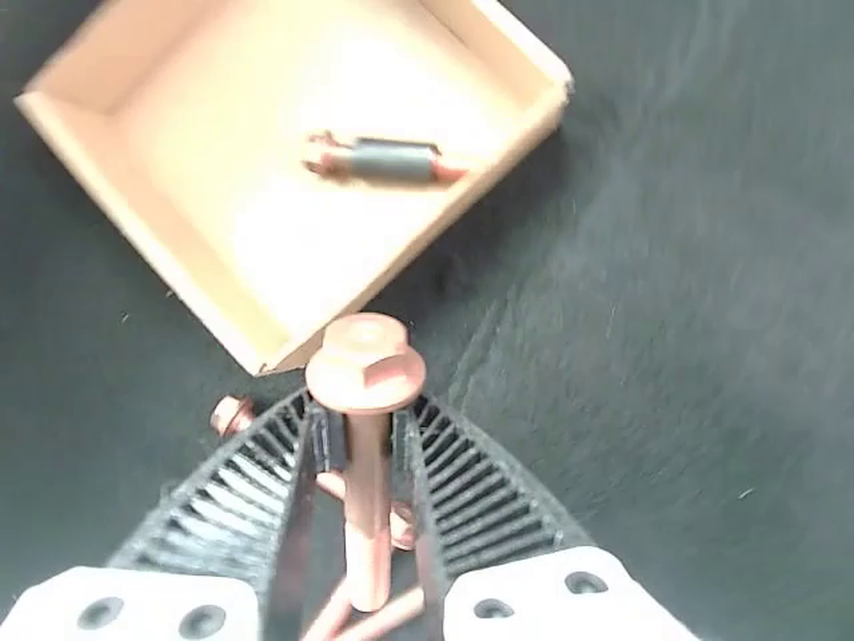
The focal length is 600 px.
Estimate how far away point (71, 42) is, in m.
0.293
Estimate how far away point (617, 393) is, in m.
0.235
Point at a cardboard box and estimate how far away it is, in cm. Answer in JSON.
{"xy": [179, 107], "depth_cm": 27.6}
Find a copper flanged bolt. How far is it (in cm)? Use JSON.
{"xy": [232, 414], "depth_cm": 26.0}
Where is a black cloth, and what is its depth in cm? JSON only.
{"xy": [635, 314], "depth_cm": 23.6}
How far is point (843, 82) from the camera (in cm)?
22.5
